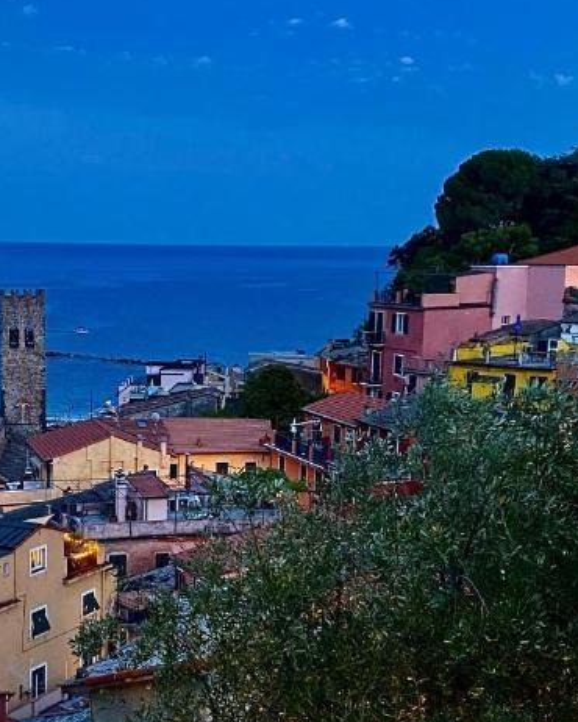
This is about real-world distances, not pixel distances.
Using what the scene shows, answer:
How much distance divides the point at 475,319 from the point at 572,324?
9.37m

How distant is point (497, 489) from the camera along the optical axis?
7.09 m

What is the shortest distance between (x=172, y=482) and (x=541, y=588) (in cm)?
4004

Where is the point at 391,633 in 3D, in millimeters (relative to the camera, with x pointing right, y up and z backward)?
(656, -1753, -6699)

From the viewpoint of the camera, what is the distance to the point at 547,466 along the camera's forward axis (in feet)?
23.2

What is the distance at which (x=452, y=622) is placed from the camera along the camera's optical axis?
6.51 meters

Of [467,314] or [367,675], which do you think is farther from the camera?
[467,314]

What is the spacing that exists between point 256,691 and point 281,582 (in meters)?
0.79

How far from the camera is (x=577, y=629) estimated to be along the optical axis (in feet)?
20.7

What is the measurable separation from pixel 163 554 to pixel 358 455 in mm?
26675

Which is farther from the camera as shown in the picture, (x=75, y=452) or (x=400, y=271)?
(x=400, y=271)

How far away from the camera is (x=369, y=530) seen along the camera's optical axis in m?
7.71

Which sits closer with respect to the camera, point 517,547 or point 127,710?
point 517,547

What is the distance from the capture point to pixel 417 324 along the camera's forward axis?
5193cm

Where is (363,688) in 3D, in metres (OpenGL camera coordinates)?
(0.48, -2.09, -6.62)

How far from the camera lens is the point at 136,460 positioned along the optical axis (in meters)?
46.2

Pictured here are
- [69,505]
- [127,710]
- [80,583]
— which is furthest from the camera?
[69,505]

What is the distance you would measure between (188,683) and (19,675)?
1778 cm

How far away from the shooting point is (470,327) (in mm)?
54380

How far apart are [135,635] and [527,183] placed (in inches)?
2956

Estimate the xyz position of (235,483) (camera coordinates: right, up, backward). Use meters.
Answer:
(-0.45, -1.02, -8.60)

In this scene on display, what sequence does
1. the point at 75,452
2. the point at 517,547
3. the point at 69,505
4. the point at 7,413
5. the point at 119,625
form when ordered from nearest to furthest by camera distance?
the point at 517,547, the point at 119,625, the point at 69,505, the point at 75,452, the point at 7,413

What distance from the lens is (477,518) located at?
7048 mm
